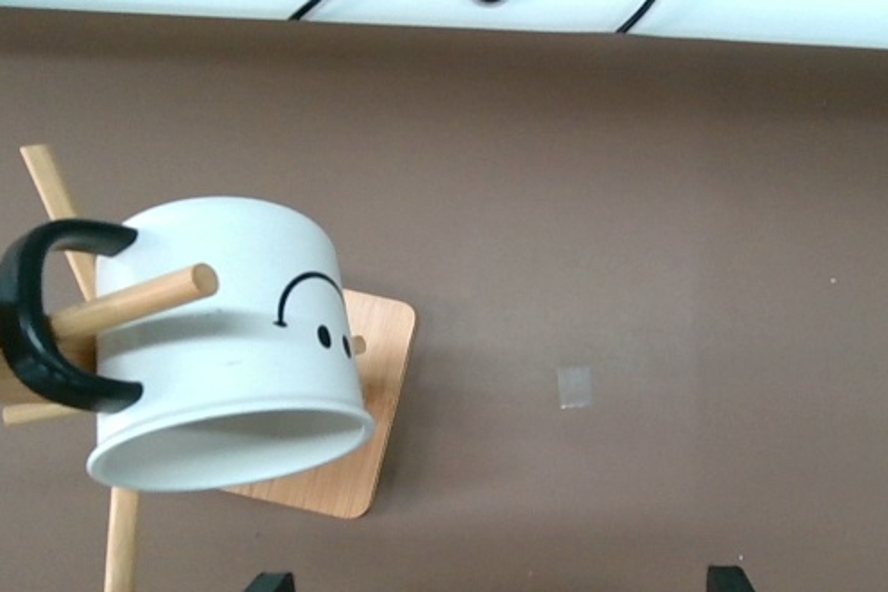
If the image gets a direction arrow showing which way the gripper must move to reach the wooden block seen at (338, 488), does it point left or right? left
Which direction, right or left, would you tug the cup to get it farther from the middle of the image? left
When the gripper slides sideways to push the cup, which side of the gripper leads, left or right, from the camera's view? left
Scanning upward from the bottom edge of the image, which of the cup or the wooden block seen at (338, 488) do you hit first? the wooden block
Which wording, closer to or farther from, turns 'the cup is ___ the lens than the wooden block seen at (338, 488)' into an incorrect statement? farther from
